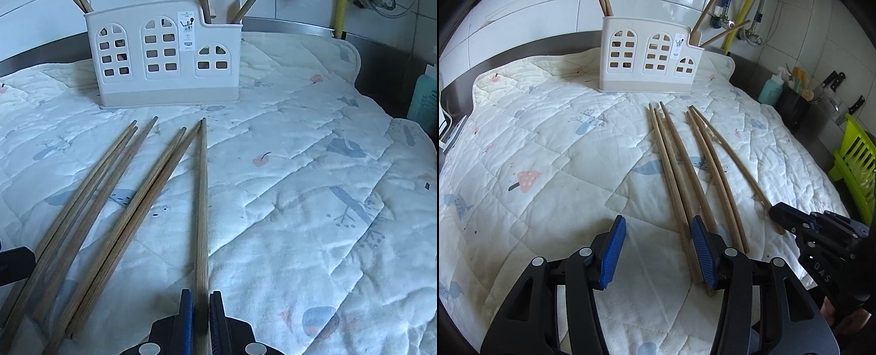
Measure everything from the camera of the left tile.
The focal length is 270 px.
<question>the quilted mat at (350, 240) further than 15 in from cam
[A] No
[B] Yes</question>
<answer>[A] No</answer>
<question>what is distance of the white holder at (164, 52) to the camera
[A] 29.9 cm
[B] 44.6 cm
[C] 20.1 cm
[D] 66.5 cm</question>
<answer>[A] 29.9 cm</answer>
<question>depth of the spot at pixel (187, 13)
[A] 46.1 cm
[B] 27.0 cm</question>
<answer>[B] 27.0 cm</answer>
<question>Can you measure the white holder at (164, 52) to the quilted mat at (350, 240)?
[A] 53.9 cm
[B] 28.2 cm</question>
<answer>[B] 28.2 cm</answer>
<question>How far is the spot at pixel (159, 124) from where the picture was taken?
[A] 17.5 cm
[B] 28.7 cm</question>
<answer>[B] 28.7 cm</answer>
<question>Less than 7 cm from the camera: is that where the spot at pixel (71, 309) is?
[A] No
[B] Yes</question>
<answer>[A] No</answer>
